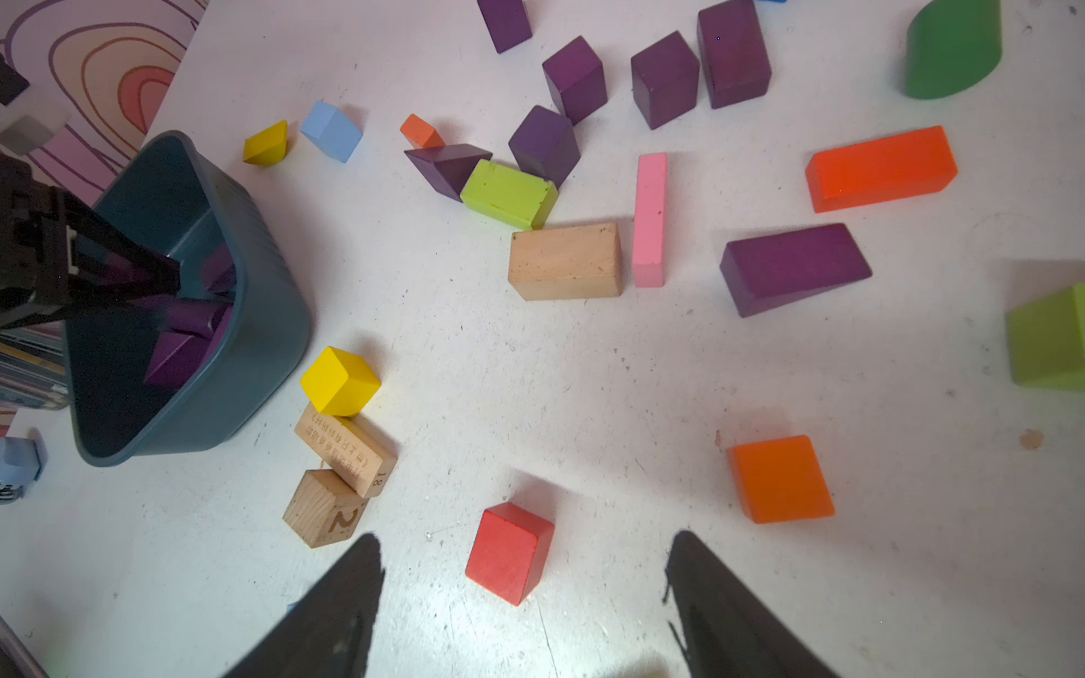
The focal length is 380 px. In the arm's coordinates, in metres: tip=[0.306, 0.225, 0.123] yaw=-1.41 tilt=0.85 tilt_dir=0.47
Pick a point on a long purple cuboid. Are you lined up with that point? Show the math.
Long purple cuboid: pixel (777, 269)
Spot straight below the gripper: (597, 516)
Gap right in the picture ≈ 0.095 m
Gap up in the picture ≈ 0.106 m
Picture right, in the arm's axes = (cos(yaw), sin(yaw)) = (cos(-1.41), sin(-1.41)) = (0.160, -0.987)
Picture up, in the arm's axes = (-sin(yaw), cos(yaw)) = (0.987, 0.160)
Move = gap right * picture right + gap up * picture up = 0.095 * (0.160, -0.987) + 0.106 * (0.987, 0.160) = (0.120, -0.077) m
New position = tip + move = (0.306, 0.225) + (0.120, -0.077) = (0.426, 0.148) m
Length of the move = sqrt(0.120^2 + (-0.077)^2) = 0.143 m
Lined up (within 0.02 m)? 0.143 >= 0.02, so no
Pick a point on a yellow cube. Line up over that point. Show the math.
Yellow cube: pixel (341, 382)
Spot straight below the gripper: (597, 516)
Gap right in the picture ≈ -0.153 m
Gap up in the picture ≈ 0.069 m
Picture right, in the arm's axes = (cos(yaw), sin(yaw)) = (cos(-1.41), sin(-1.41)) = (0.160, -0.987)
Picture up, in the arm's axes = (-sin(yaw), cos(yaw)) = (0.987, 0.160)
Move = gap right * picture right + gap up * picture up = -0.153 * (0.160, -0.987) + 0.069 * (0.987, 0.160) = (0.044, 0.162) m
New position = tip + move = (0.306, 0.225) + (0.044, 0.162) = (0.350, 0.387) m
Length of the move = sqrt(0.044^2 + 0.162^2) = 0.168 m
Already lined up (within 0.02 m)? 0.168 >= 0.02, so no
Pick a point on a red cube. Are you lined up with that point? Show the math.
Red cube: pixel (506, 561)
Spot straight below the gripper: (597, 516)
Gap right in the picture ≈ -0.039 m
Gap up in the picture ≈ -0.018 m
Picture right, in the arm's axes = (cos(yaw), sin(yaw)) = (cos(-1.41), sin(-1.41)) = (0.160, -0.987)
Picture up, in the arm's axes = (-sin(yaw), cos(yaw)) = (0.987, 0.160)
Move = gap right * picture right + gap up * picture up = -0.039 * (0.160, -0.987) + (-0.018) * (0.987, 0.160) = (-0.024, 0.036) m
New position = tip + move = (0.306, 0.225) + (-0.024, 0.036) = (0.282, 0.261) m
Length of the move = sqrt((-0.024)^2 + 0.036^2) = 0.043 m
Lined up (within 0.02 m)? 0.043 >= 0.02, so no
